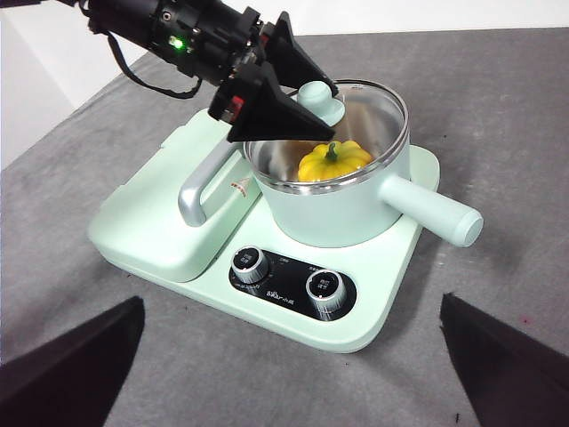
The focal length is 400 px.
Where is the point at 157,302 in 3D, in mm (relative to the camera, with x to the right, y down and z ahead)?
(-160, 107, 481)

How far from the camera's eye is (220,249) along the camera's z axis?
0.433 meters

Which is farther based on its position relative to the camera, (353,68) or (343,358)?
(353,68)

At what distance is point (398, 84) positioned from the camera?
2.131 feet

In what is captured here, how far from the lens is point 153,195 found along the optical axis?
1.550 ft

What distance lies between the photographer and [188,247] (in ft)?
1.325

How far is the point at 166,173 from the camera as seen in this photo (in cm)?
49.4

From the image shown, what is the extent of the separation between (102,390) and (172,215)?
34.9 centimetres

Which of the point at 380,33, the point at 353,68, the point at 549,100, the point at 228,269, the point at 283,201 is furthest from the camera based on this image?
the point at 380,33

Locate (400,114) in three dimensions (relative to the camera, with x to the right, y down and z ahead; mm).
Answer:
(99, -89, 365)

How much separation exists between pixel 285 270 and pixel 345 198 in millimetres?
98

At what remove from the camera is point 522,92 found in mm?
557

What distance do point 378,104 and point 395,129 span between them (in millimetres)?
36

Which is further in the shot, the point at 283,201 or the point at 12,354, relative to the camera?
the point at 12,354

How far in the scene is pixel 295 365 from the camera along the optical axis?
385 millimetres

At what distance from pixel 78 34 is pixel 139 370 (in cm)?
106.1

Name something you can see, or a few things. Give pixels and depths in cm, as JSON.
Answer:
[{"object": "pumpkin", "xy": [335, 160], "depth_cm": 40.3}, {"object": "lid", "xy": [360, 101], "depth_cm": 40.2}]

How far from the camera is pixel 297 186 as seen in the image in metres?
0.343
